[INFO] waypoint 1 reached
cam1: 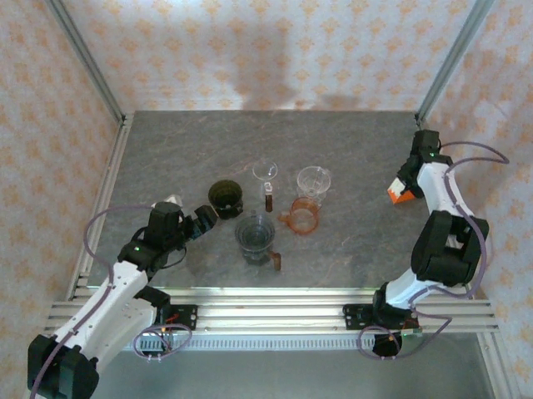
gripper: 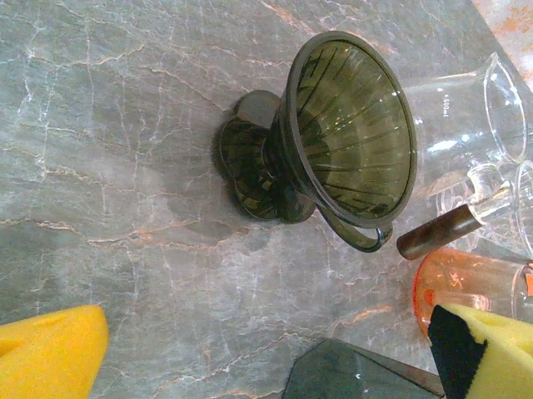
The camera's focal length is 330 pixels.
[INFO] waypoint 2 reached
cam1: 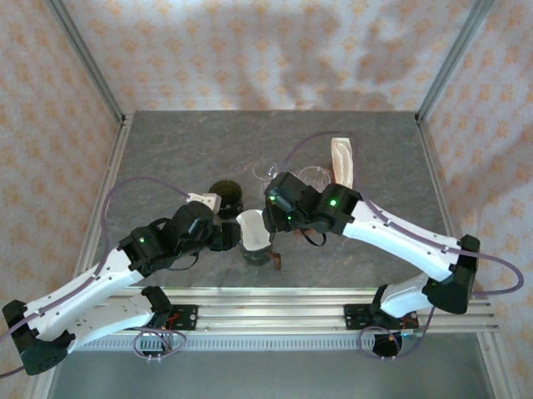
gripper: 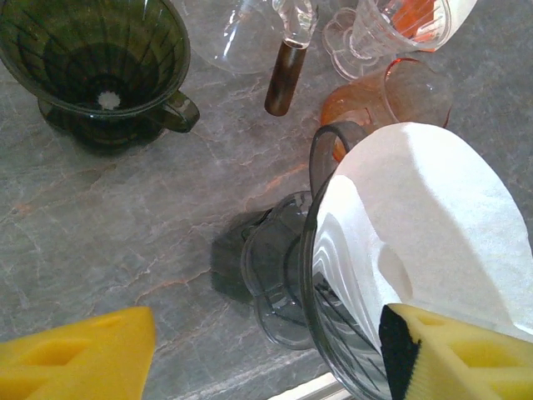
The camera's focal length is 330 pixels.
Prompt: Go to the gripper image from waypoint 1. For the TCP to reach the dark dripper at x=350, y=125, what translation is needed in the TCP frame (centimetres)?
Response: 5.5 right, 2.2 up, 14.9 forward

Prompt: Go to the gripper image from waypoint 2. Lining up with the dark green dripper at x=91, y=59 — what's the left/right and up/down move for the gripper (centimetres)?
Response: 13.1 left, 6.2 up

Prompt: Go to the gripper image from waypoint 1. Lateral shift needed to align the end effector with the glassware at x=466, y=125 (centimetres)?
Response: 23.1 right

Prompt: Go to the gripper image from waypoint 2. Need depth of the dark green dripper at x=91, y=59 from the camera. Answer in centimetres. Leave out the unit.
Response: 24.2

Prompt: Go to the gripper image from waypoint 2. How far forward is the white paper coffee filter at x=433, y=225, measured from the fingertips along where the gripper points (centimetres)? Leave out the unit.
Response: 6.3

